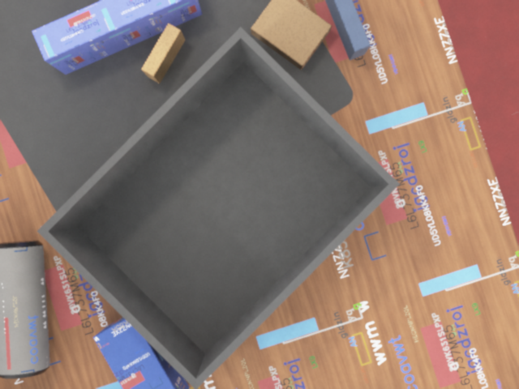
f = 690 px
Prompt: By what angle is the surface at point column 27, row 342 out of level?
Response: approx. 31°

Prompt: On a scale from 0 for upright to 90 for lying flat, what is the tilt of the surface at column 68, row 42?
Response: approx. 90°

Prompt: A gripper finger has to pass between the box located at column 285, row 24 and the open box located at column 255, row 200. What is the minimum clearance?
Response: approx. 22 mm

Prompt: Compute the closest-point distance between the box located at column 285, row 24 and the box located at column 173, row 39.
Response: approx. 70 mm

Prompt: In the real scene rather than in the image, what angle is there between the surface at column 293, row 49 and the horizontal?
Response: approx. 0°

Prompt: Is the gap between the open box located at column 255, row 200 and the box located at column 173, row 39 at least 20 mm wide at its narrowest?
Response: yes

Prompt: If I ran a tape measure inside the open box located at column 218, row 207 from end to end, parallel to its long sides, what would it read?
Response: approx. 246 mm

